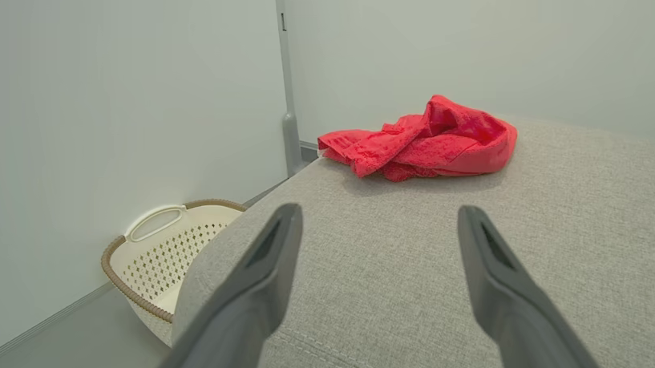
How far is the garment at x=424, y=139 located from the basket at x=164, y=260 (cm)? A rough figure will do. Digits only.
=> 63
In terms of distance from the camera, does the garment at x=424, y=139 exceed pixel x=12, y=345?
=> No
Of the two, pixel x=236, y=333 and the basket at x=164, y=260, which one is farther back?
=> basket at x=164, y=260
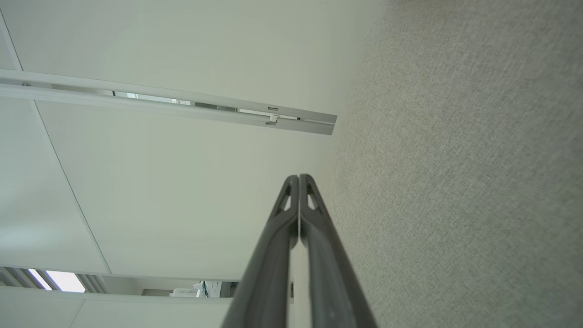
How far is pixel x=215, y=278 located from pixel x=203, y=151 (cm)? A rough figure will do. Digits only.
=> 84
In terms of distance from the camera, does the wall at x=182, y=196 exceed the rail at x=182, y=107?
=> Yes
Of the two, the table at x=455, y=182 and pixel x=215, y=278, which one is farther back?
=> pixel x=215, y=278
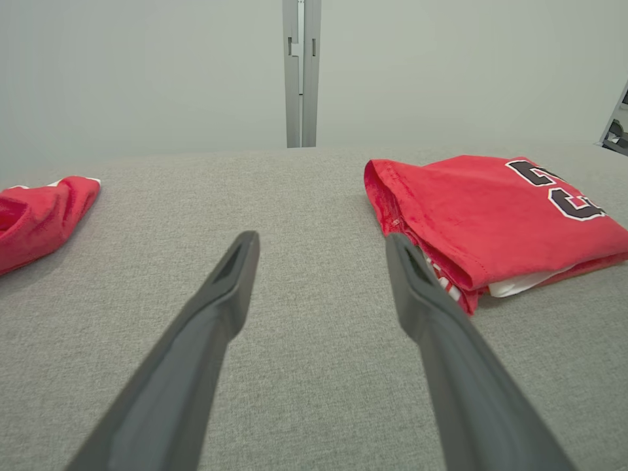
How far is pixel x=325, y=79 located from pixel x=17, y=357 (cm)? A rough figure will do. Digits only.
=> 74
In terms of distance from the camera, does pixel x=550, y=345 exceed pixel x=325, y=79?
=> No
Of the two, pixel x=178, y=122 and pixel x=500, y=186, which one is farther back?
=> pixel x=178, y=122
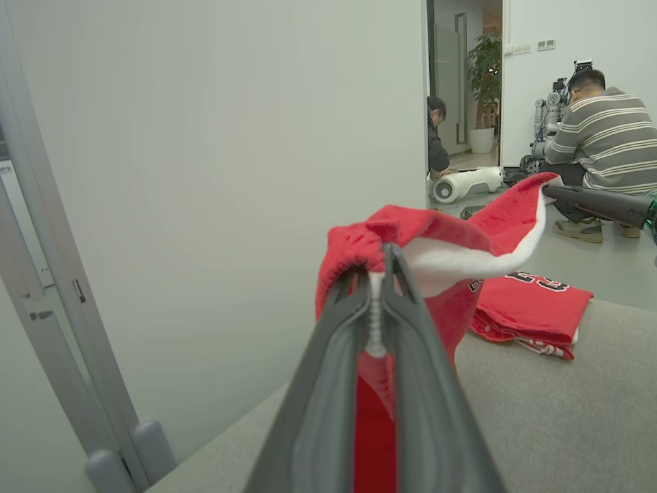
How far is pixel x=59, y=379 located from the striped sweater at x=610, y=137 (cm)? A rough figure will do. Digits only.
=> 198
In terms of distance from the camera, does pixel x=59, y=379 exceed the striped sweater at x=610, y=137?
=> No
Of the two, pixel x=77, y=349 and pixel x=446, y=19, which one is farther back?
=> pixel x=446, y=19
